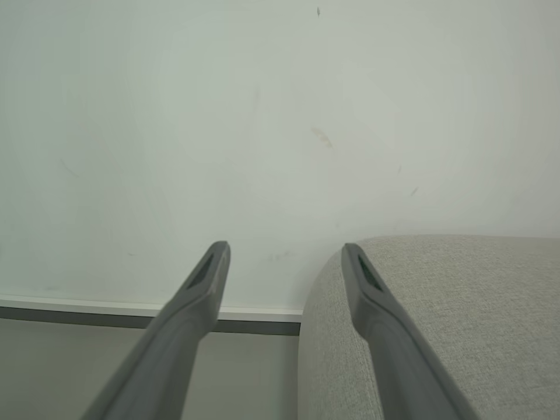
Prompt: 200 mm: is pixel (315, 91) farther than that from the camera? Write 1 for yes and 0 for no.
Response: 1

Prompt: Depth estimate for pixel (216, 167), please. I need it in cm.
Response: It's 46.8 cm away.

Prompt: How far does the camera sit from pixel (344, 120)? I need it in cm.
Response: The depth is 42.8 cm.

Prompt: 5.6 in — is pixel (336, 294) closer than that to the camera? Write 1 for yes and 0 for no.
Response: 0

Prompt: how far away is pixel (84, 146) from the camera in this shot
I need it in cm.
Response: It's roughly 46.2 cm from the lens.

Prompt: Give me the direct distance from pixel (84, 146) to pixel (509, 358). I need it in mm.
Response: ~588 mm

